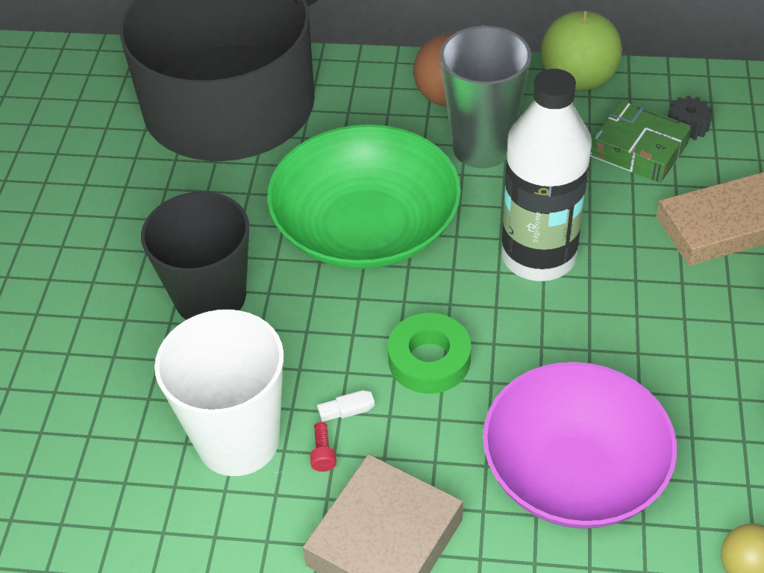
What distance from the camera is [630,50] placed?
1494mm

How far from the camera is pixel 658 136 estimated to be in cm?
106.6

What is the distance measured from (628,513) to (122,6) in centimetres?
101.3

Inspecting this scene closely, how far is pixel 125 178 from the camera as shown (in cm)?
109.0

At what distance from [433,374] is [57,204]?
1.280 feet

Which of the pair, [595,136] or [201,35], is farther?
[201,35]

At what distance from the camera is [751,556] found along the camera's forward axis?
78.5 cm

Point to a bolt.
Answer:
(322, 451)

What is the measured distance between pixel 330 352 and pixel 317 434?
87mm

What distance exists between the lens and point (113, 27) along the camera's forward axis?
1.557 meters

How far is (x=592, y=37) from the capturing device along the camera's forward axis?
1093mm

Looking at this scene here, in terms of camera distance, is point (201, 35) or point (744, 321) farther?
point (201, 35)

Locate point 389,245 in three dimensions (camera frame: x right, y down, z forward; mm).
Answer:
(7, -34, 1020)

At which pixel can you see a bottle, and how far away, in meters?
[545, 181], 0.906 meters

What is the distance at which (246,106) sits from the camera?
1055mm

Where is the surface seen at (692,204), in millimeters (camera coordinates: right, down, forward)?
(261, -69, 1014)

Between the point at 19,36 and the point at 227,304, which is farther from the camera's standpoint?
the point at 19,36

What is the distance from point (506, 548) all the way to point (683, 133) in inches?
17.00

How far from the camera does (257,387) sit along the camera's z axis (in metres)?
0.898
